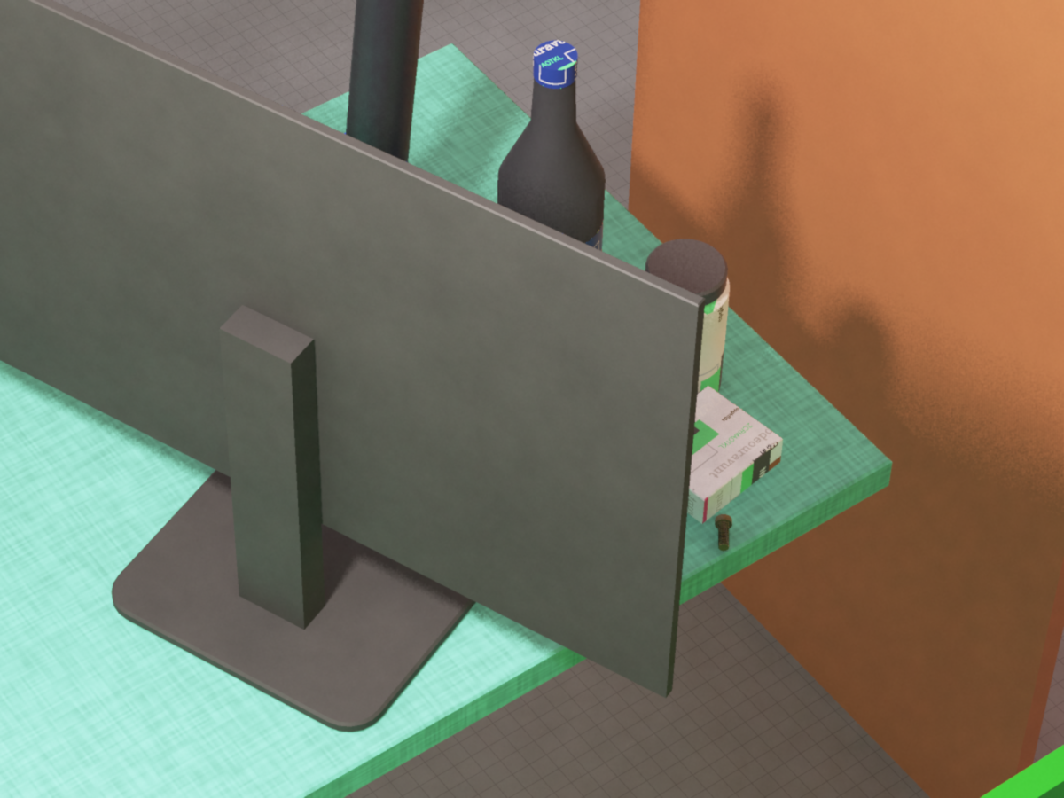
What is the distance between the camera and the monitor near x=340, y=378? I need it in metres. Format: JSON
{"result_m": 2.09}
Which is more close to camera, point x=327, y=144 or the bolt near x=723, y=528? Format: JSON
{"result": "point x=327, y=144"}
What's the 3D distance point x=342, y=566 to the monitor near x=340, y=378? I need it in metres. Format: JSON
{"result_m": 0.25}
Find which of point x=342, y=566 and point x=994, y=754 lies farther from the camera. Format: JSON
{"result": "point x=994, y=754"}
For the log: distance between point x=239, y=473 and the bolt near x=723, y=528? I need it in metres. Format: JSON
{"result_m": 0.37}
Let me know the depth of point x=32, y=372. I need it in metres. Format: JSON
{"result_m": 2.29}
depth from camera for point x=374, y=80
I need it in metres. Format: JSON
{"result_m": 2.28}
